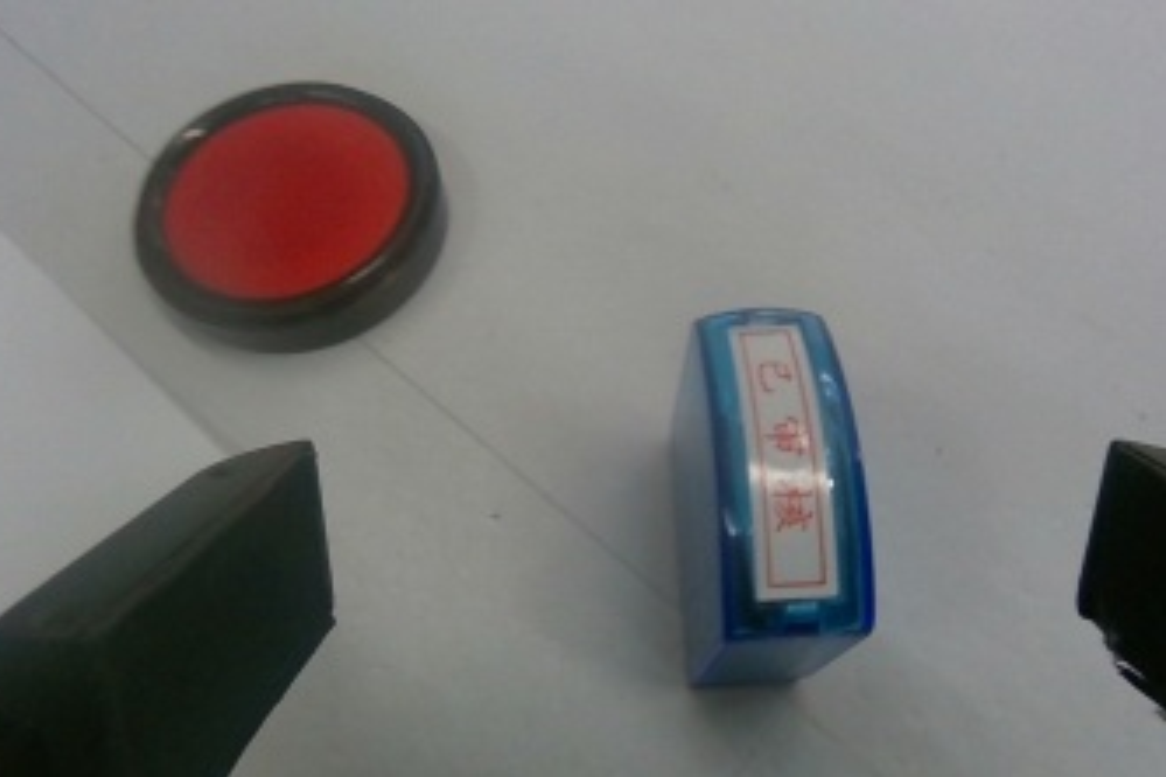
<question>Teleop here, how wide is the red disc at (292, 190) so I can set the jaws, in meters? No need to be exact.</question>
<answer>0.06 m.</answer>
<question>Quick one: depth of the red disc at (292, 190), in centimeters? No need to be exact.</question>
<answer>17 cm.</answer>
